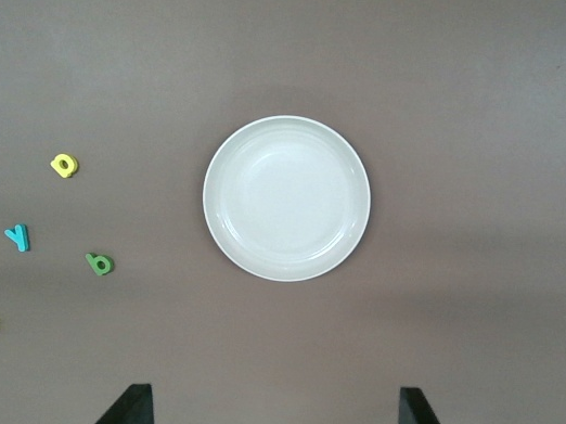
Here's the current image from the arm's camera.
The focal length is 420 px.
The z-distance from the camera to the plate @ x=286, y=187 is 514 millimeters.
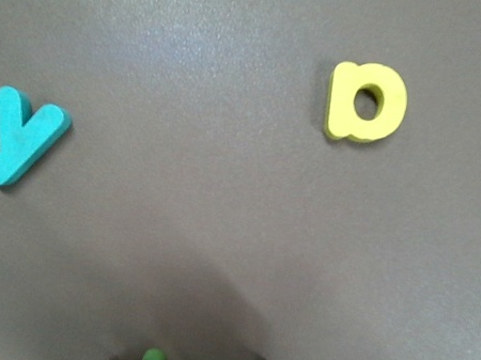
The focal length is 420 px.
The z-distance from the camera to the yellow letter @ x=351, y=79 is 136 millimeters.
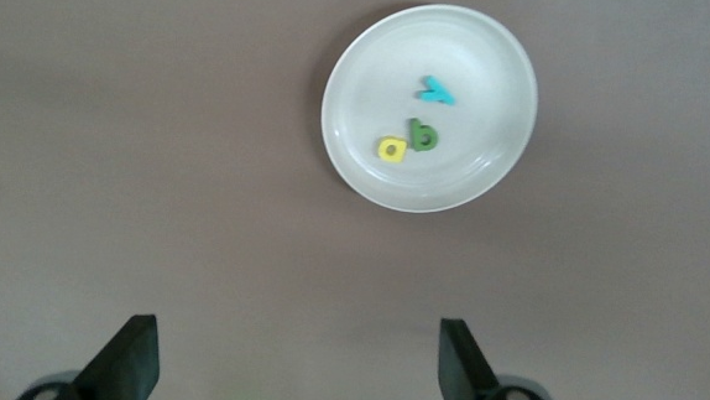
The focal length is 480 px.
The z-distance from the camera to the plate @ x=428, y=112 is 459 millimeters.
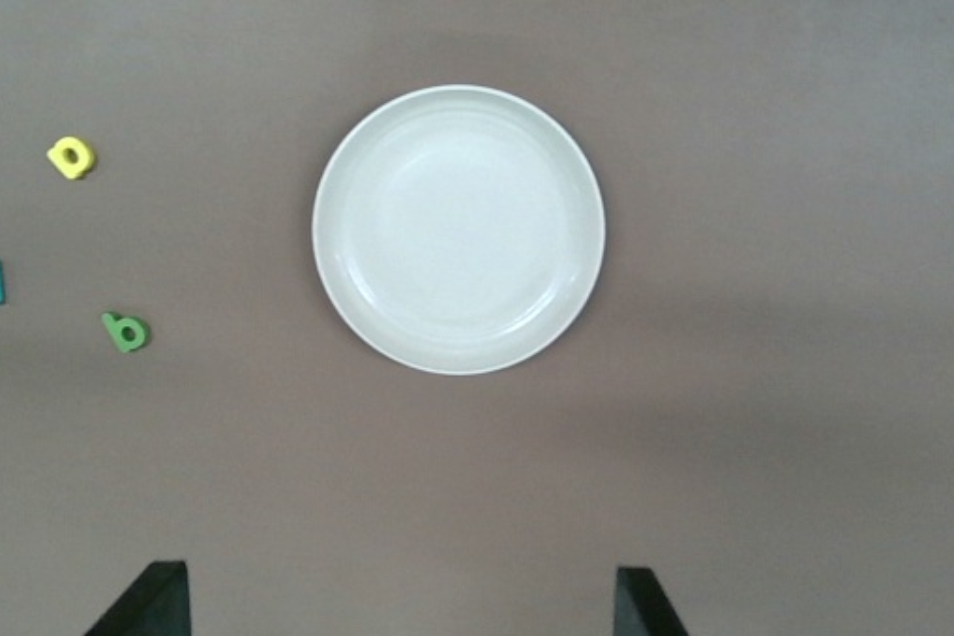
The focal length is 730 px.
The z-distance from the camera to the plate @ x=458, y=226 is 513 millimeters.
